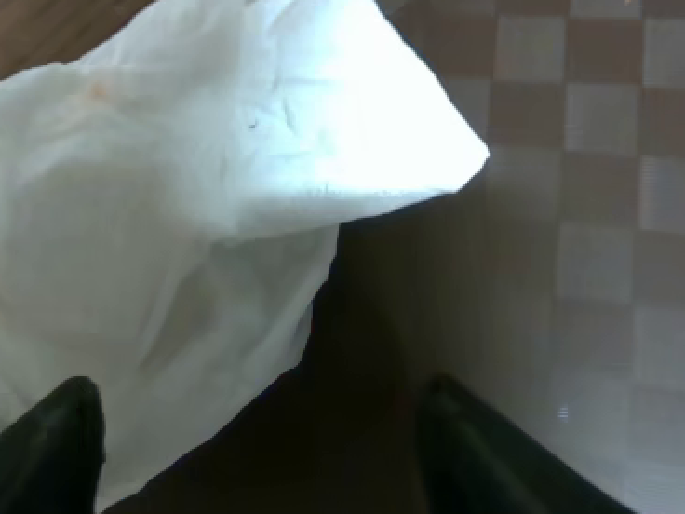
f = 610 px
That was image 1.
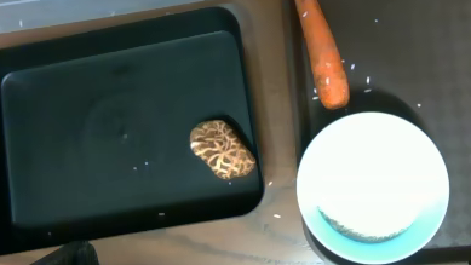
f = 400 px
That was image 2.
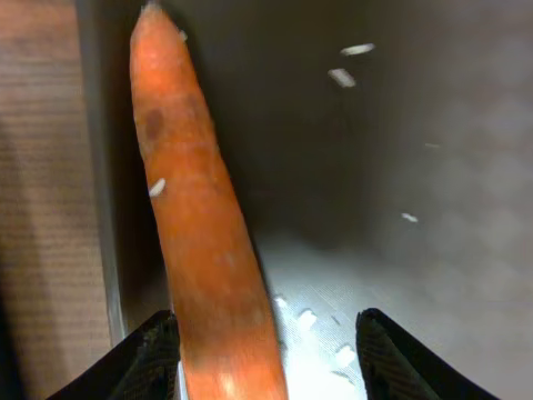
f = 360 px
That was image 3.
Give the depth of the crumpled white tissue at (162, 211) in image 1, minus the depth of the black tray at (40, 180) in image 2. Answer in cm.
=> -29.1
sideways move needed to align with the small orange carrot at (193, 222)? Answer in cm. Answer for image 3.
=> left by 1.7
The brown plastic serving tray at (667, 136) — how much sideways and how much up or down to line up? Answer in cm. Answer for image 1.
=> right by 7.2; up by 3.5
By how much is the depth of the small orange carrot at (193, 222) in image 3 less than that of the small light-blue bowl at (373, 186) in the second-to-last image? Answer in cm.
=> 25.7
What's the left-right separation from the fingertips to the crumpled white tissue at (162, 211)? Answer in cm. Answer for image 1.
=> left by 1.4
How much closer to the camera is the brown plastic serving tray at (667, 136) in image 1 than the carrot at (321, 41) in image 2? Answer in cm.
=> 24.7
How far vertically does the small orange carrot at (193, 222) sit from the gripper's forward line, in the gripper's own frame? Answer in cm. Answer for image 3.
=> up by 2.8
